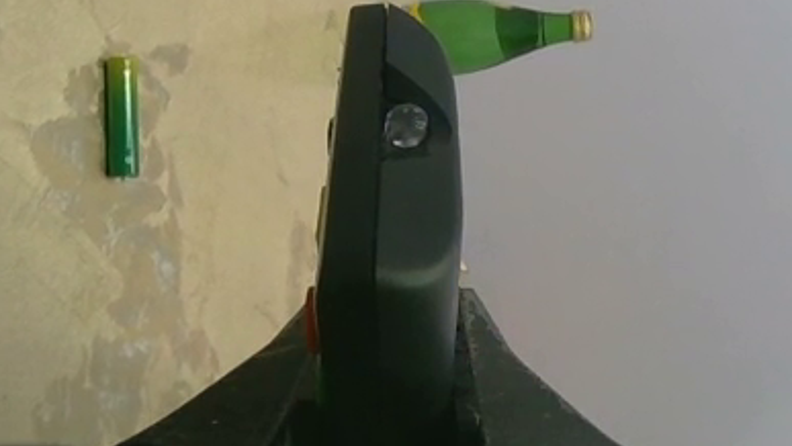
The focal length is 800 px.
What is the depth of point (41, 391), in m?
0.239
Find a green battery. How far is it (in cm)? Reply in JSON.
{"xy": [117, 70], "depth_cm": 28.1}
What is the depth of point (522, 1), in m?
0.963
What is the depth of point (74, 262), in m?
0.259
